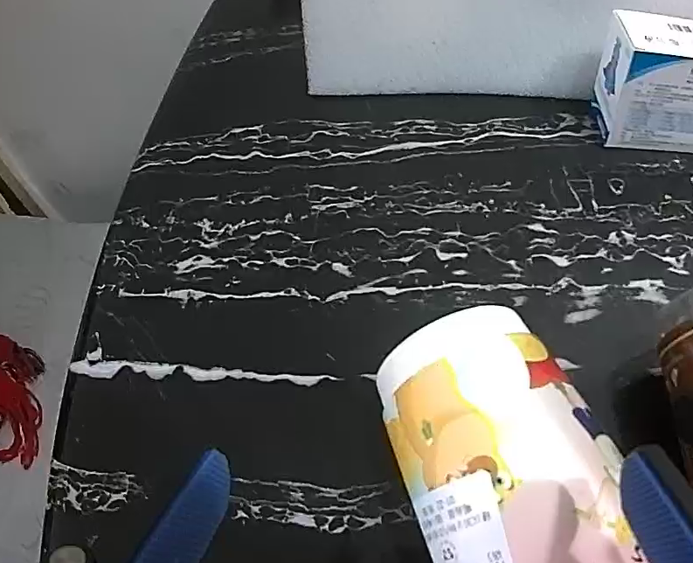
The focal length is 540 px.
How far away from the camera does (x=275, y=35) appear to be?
37.9 centimetres

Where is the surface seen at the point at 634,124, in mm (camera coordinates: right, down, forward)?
(158, -90, 260)

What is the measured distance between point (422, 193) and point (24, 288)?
2.052ft

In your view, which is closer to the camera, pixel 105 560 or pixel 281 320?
pixel 105 560

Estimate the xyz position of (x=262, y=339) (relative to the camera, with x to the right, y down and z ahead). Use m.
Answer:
(-0.039, 0.027, 0.248)

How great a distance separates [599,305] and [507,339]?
0.094 m

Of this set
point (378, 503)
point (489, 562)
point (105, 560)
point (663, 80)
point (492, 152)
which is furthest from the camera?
point (492, 152)

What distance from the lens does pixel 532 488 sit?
131 mm

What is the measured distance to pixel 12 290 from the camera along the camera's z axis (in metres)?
0.654

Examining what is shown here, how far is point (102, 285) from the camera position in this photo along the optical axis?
28.0 cm

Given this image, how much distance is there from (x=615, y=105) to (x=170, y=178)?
26.1 cm

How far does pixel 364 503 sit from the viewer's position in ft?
0.665

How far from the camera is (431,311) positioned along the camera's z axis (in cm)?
24.3

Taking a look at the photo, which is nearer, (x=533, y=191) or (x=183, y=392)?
(x=183, y=392)

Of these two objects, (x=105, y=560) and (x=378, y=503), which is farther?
(x=378, y=503)

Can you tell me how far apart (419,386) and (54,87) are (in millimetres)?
665

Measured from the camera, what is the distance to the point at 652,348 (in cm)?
21.6

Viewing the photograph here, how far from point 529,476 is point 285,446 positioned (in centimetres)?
11.6

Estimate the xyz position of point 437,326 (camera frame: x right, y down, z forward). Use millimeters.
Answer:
(29, 15, 172)

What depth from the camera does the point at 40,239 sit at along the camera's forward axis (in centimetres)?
69.4

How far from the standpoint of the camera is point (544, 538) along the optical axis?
0.122 metres

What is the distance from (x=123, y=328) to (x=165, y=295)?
28 millimetres

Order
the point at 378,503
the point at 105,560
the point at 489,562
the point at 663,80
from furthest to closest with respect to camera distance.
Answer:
the point at 663,80, the point at 378,503, the point at 489,562, the point at 105,560
